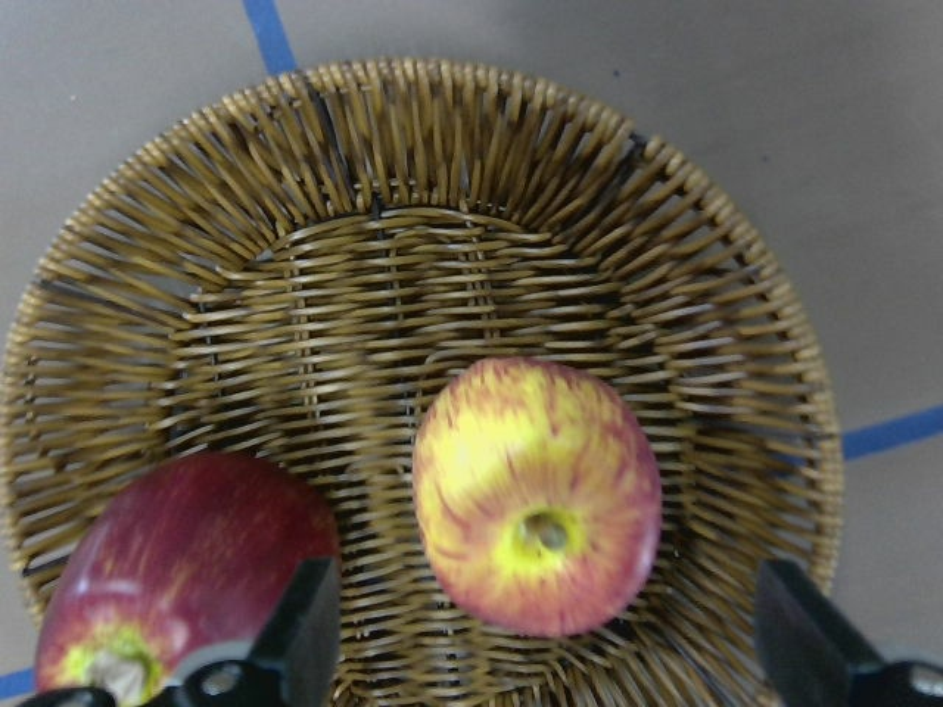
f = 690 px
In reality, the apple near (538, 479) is 0.072 meters wide.
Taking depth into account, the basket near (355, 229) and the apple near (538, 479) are 0.106 meters apart.
